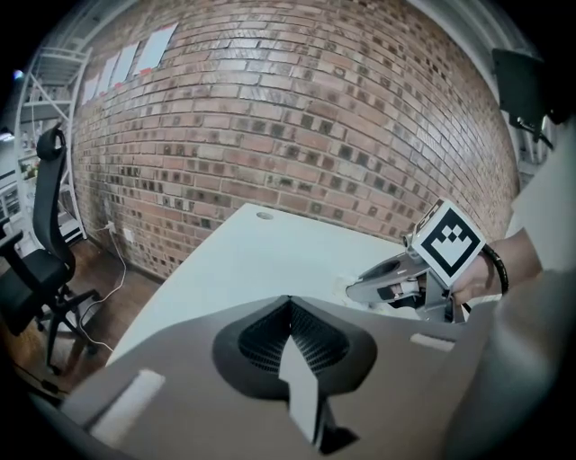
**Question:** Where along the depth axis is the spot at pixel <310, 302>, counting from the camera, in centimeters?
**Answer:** Around 9.5 cm

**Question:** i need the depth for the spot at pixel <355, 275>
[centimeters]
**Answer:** Around 27.5 cm

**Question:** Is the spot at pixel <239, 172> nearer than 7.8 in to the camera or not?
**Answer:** No

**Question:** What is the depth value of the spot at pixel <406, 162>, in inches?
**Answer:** Around 17.2 in

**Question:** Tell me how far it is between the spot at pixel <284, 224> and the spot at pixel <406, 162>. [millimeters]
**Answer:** Around 590 mm

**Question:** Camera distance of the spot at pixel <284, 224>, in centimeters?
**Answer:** Around 42.3 cm

